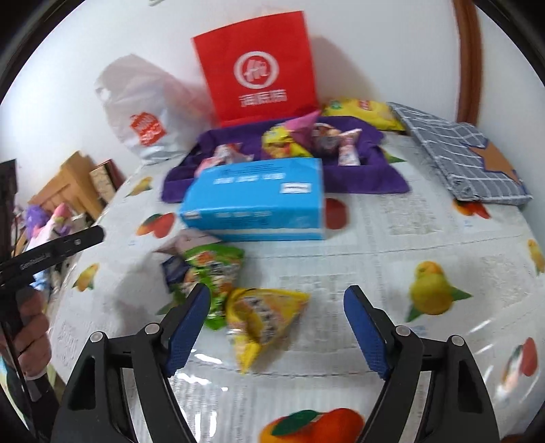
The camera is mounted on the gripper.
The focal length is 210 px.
Getting the grey checked cloth @ (443, 139) to the blue tissue pack means moving it which way on screen, right or left? left
To reach where the grey checked cloth @ (443, 139) sits, must the yellow chip bag @ (258, 316) move closer to the camera or farther from the camera? farther
To get the grey checked cloth @ (443, 139) over to the yellow chip bag @ (258, 316), would it have to go right or left in the image? left
Taking the blue tissue pack as the reference, is the grey checked cloth @ (443, 139) closer or farther from the camera's point of view? farther
The yellow chip bag @ (258, 316) won't move. To reach it, does the blue tissue pack go up or down in the image? down
Taking the grey checked cloth @ (443, 139) as the starting point, is the yellow chip bag @ (258, 316) up or down in the frame? down
Is the blue tissue pack too wide to be grasped by fingers that can open only to 6.1cm? Return a boolean. true
